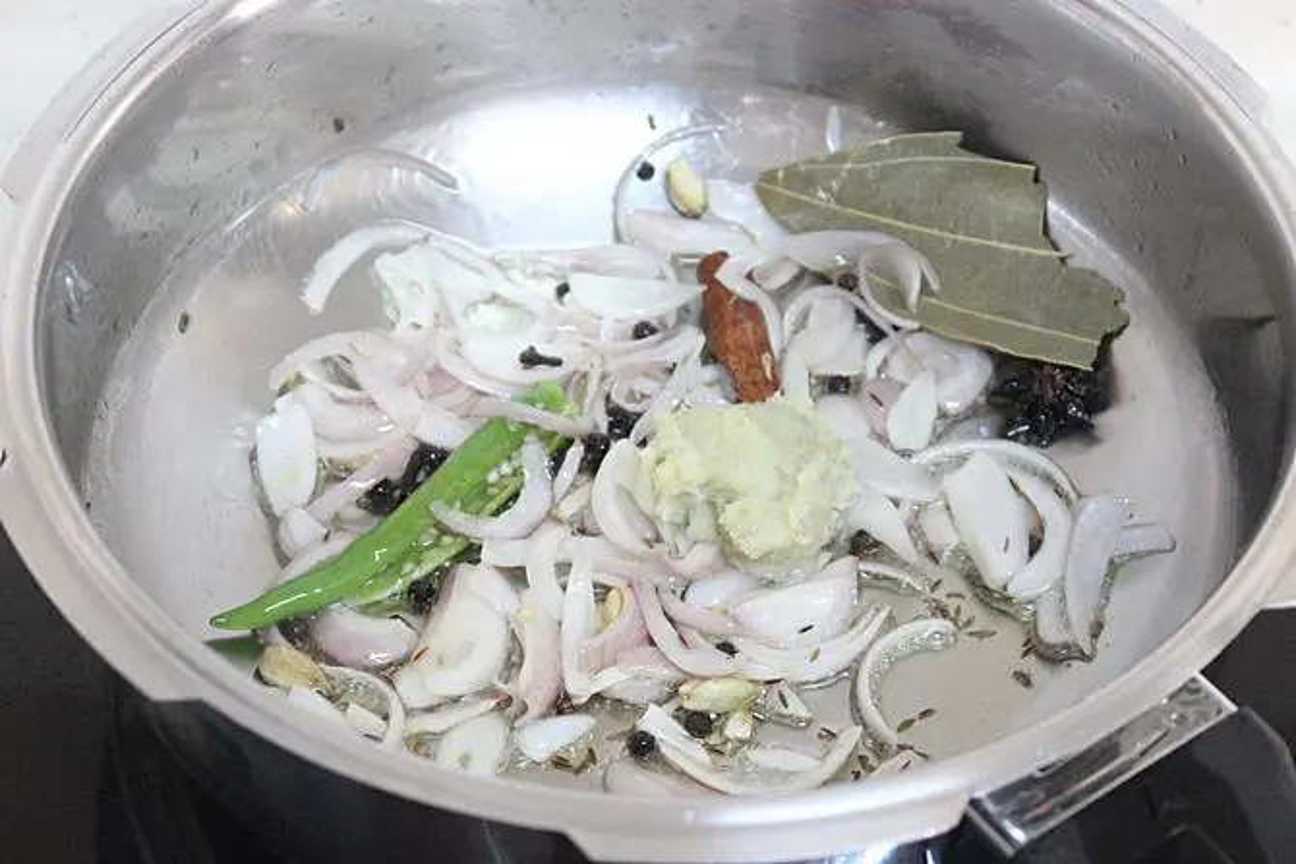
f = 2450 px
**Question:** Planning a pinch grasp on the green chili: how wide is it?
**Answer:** I'd say 1.2 centimetres.

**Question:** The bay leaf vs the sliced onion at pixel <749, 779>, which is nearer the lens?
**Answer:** That would be the sliced onion.

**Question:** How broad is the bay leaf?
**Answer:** My estimate is 3.4 centimetres.

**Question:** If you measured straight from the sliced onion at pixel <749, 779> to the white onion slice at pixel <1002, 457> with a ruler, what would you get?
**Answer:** About 8.1 centimetres apart.

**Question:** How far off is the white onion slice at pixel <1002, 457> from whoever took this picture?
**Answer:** It's roughly 43.8 centimetres from the lens.

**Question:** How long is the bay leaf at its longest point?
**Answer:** Maybe 6.8 centimetres.

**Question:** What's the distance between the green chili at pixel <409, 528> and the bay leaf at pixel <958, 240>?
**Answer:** Somewhere around 12.0 centimetres.

